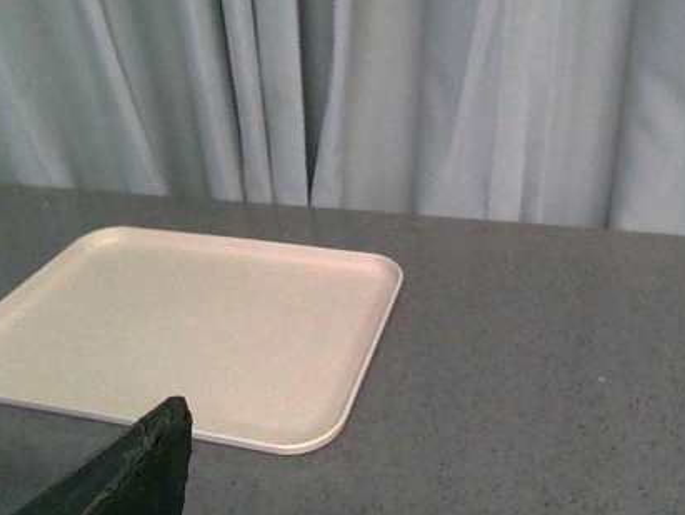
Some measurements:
Relative to the camera, the plate at pixel (170,330) sits at a depth of 53.3 centimetres.
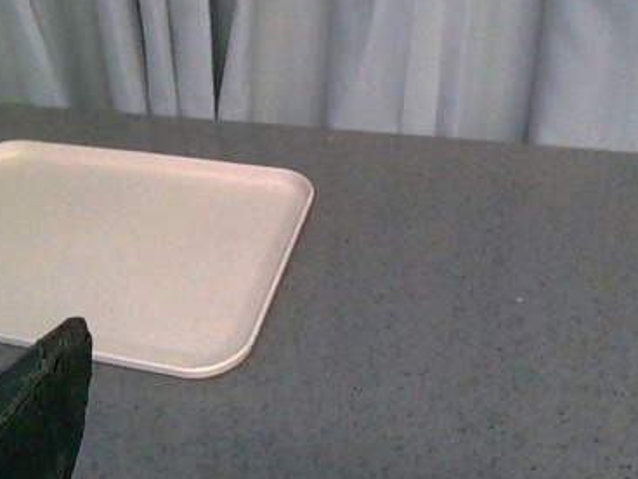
Relative to the camera, the plate at pixel (80,240) sits at a depth of 53.0 centimetres.
